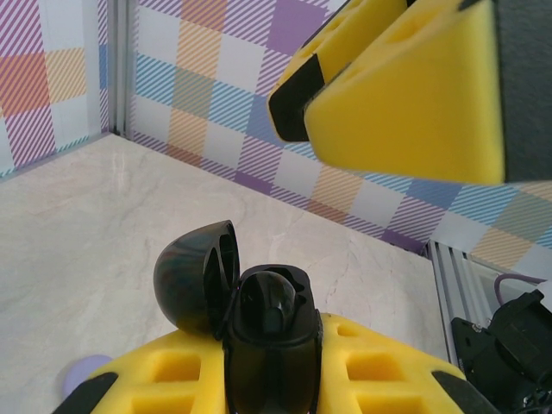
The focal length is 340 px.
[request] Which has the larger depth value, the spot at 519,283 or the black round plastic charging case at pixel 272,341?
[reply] The spot at 519,283.
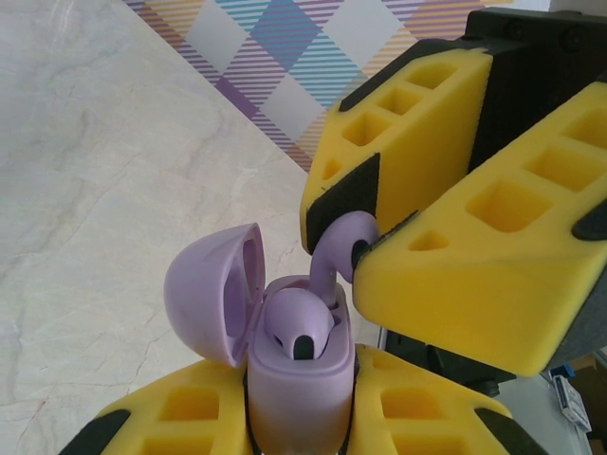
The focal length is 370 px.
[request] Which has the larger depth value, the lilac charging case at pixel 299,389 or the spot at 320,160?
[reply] The spot at 320,160.
